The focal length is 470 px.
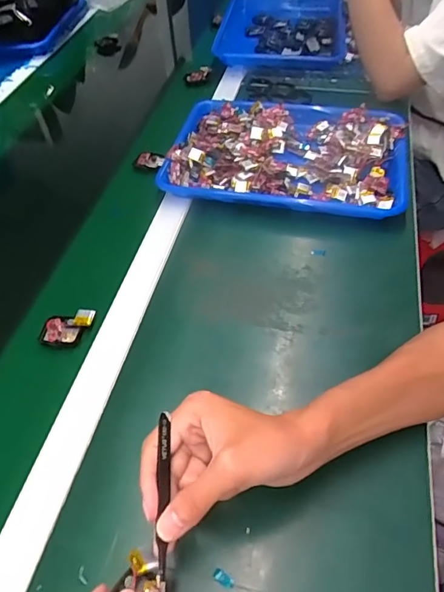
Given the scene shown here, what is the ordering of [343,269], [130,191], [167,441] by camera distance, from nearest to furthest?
[167,441] < [343,269] < [130,191]

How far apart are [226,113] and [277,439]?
58.5 cm

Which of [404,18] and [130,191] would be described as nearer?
[130,191]

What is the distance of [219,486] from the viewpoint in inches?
12.28

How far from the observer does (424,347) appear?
0.407m

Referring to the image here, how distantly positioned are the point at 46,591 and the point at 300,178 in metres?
0.544

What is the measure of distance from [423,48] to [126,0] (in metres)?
0.875

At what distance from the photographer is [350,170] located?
2.128 ft

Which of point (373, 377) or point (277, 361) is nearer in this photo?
point (373, 377)

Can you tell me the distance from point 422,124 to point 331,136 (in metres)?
0.342

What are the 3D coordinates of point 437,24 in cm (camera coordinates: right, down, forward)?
(32.7, -41.1, 70.8)

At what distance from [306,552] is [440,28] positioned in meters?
0.738

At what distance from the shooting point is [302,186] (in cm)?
63.9

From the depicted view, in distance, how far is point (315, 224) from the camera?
62.5cm

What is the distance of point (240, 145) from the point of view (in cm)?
67.7

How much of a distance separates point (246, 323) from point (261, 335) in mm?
21

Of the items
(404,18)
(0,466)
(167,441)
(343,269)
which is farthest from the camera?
(404,18)

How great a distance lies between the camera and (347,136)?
27.84 inches

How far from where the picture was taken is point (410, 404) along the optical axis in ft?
1.263

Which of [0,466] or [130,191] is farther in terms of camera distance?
[130,191]

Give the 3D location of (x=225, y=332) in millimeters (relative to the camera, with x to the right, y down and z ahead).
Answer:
(4, 38, 497)

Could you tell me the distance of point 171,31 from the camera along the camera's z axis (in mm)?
1787

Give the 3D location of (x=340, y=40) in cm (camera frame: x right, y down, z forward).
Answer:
(22.4, -48.3, 88.4)
